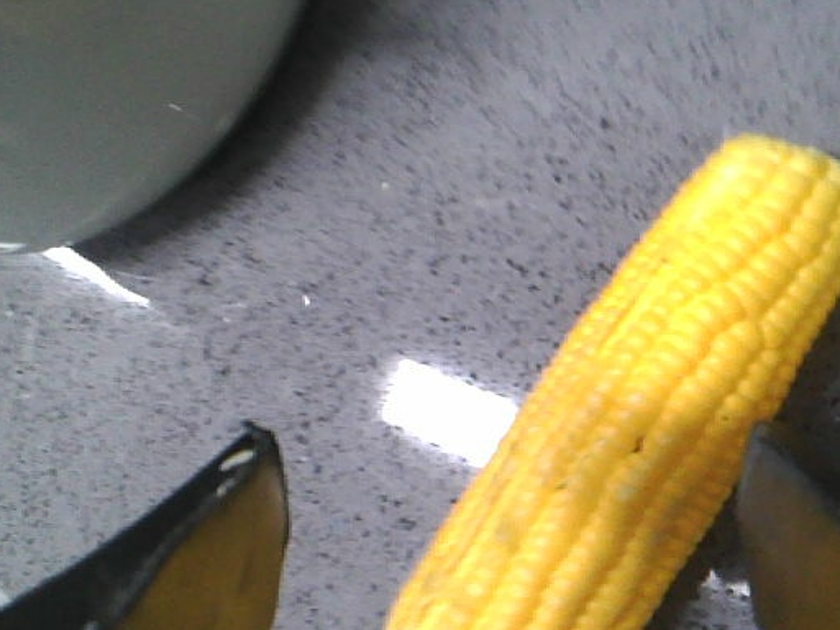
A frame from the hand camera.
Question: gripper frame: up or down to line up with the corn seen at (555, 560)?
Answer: down

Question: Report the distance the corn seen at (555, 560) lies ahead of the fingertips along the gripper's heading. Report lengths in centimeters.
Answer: roughly 3.4 cm

